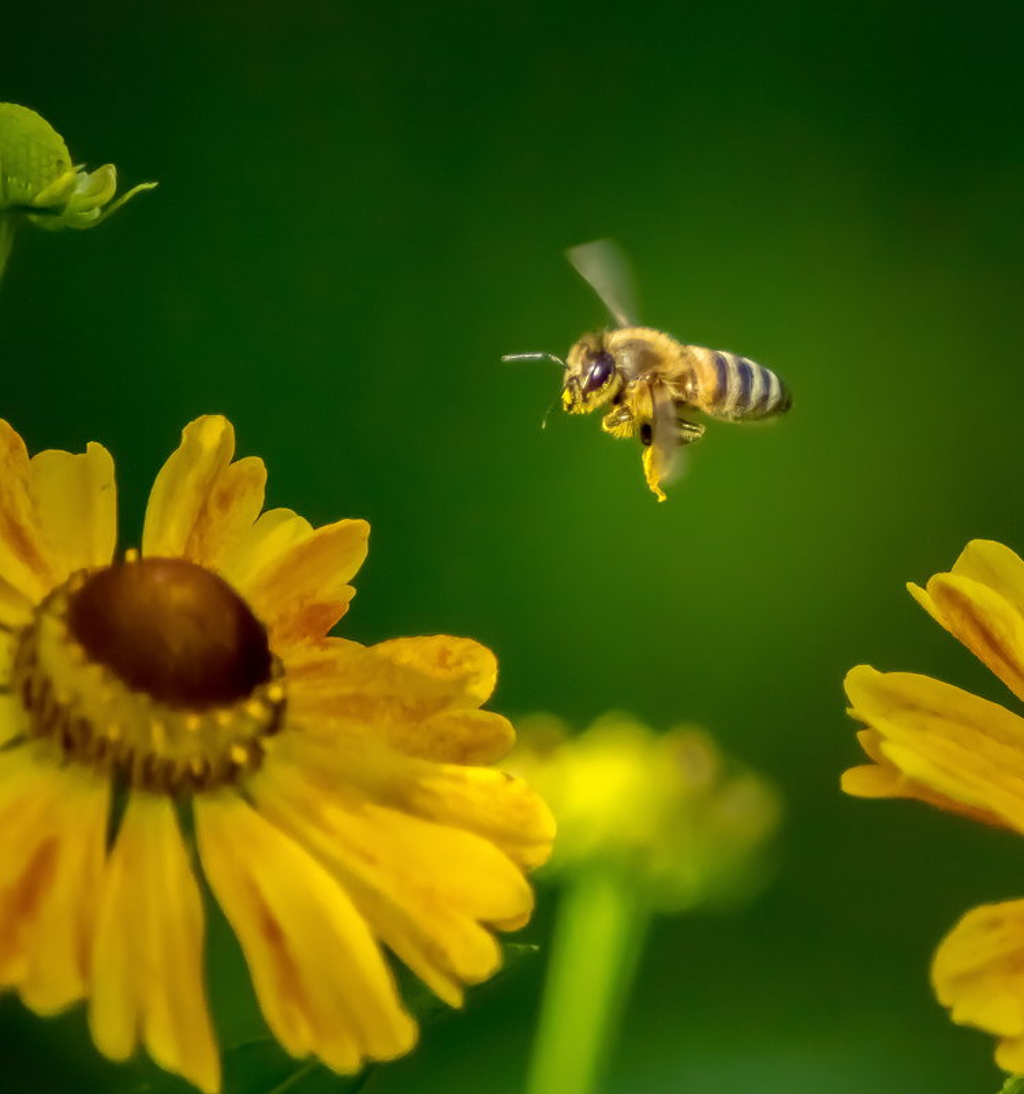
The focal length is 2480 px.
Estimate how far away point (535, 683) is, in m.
0.21
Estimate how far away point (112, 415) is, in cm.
19.4
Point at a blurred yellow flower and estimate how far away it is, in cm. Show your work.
Position in the image: (649, 807)
Edge pixels: (518, 747), (761, 857)
Apparent span = √((761 - 518)² + (857 - 747)²) = 267 px
True span ≈ 1.7 cm
Depth = focal length · true span / apparent span = 2480 · 1.7 / 267 = 15.8 cm
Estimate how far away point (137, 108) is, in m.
0.20
